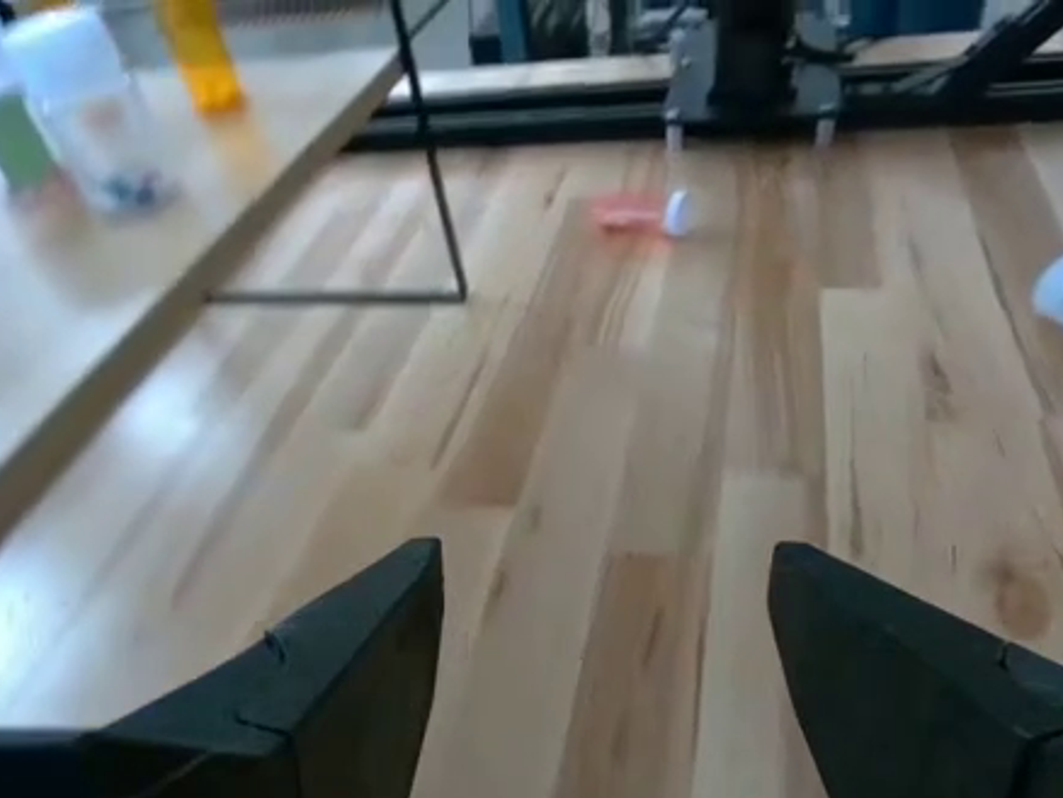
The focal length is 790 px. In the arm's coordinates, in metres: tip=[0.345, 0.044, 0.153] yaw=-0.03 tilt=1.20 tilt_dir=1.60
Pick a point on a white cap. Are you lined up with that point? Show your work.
White cap: pixel (64, 52)
Spot straight below the gripper: below the image
Gap right in the image: about -0.166 m
Gap up in the image: about 0.206 m
Image right, in the arm's axes = (cos(yaw), sin(yaw)) = (cos(-0.03), sin(-0.03)) = (1.000, -0.030)
Image up, in the arm's axes = (-sin(yaw), cos(yaw)) = (0.030, 1.000)
Move = gap right * image right + gap up * image up = -0.166 * (1.000, -0.030) + 0.206 * (0.030, 1.000) = (-0.160, 0.211) m
Target = tip + move = (0.345, 0.044) + (-0.160, 0.211) = (0.185, 0.255) m
Length of the move = sqrt((-0.160)^2 + 0.211^2) = 0.265 m
Lined up (within 0.02 m)? 0.265 >= 0.02, so no
